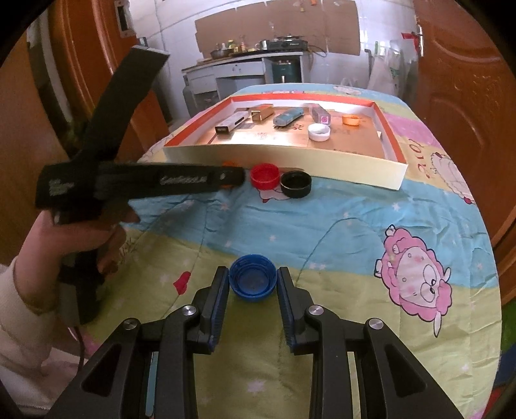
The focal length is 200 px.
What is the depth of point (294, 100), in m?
0.336
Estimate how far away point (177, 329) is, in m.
0.062
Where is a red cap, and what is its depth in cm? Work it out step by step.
Location: (266, 173)
Edge pixels: (250, 176), (280, 176)
Size in the image = 280 - 250 = 30 px
Real size ≈ 3.0 cm
Depth = focal length · real size / size in the image = 200 · 3.0 / 30 = 20.0 cm
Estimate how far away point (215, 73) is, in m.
1.469
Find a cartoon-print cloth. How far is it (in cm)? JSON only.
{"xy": [407, 256], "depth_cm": 12.3}
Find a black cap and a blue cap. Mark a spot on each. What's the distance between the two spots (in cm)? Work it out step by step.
Black cap: pixel (296, 182), depth ≈ 18.8 cm
Blue cap: pixel (253, 275), depth ≈ 12.6 cm
Difference in the image plane ≈ 8.4 cm
Depth difference = 18.8 - 12.6 = 6.2 cm
Distance = √(difference in the image plane² + depth difference²) = √(8.4² + 6.2²) = 10.4 cm
